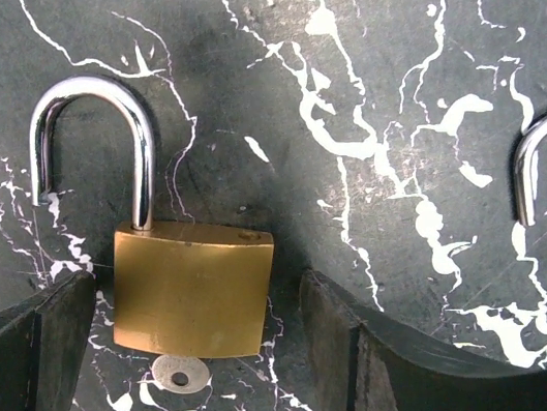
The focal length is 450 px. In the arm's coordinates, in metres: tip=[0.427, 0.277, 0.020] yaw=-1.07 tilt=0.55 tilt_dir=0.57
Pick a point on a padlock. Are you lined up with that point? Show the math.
Padlock: pixel (191, 267)
Going straight down, the gripper lands at: (195, 281)
Offset right in the picture ≈ 0.000 m
Offset up in the picture ≈ 0.012 m
Picture right, in the arm's axes = (cos(yaw), sin(yaw)) = (cos(-1.07), sin(-1.07)) = (0.480, -0.877)
Picture up, in the arm's axes = (-sin(yaw), cos(yaw)) = (0.877, 0.480)
Move = offset right × picture right + offset up × picture up = 0.000 × (0.480, -0.877) + 0.012 × (0.877, 0.480) = (0.011, 0.006) m
New position = tip + move = (0.427, 0.277) + (0.011, 0.006) = (0.438, 0.283) m
Distance to move = √(0.011² + 0.006²) = 0.013 m
Lined up (within 0.02 m)? 0.013 < 0.02, so yes
